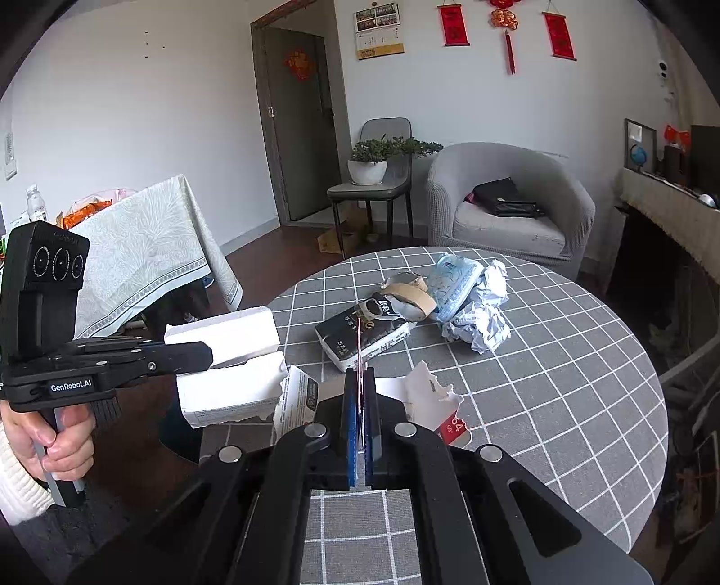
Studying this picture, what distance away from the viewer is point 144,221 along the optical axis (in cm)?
50.6

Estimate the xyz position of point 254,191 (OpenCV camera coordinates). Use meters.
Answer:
(-0.903, -0.966, 2.141)

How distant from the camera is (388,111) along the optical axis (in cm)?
143.4

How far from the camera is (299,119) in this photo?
2.176 metres

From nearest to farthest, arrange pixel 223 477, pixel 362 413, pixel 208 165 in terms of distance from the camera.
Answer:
1. pixel 223 477
2. pixel 362 413
3. pixel 208 165

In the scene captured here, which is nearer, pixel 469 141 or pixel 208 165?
pixel 469 141

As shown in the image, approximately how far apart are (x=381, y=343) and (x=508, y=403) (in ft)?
0.405

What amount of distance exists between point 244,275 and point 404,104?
1489 millimetres

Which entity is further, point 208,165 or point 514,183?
point 208,165

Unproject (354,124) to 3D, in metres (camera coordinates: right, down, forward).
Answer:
(-0.030, -1.210, 1.590)

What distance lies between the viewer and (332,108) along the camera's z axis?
7.857 ft

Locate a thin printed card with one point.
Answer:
(358,341)

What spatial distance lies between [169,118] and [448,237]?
78.34 inches

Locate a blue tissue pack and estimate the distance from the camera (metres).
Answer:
(455, 279), 0.268 metres

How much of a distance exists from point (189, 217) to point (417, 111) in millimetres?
1433

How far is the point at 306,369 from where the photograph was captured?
0.252 m

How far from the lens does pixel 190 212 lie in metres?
0.608

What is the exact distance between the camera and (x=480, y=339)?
0.217 m

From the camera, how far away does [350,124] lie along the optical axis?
1604mm
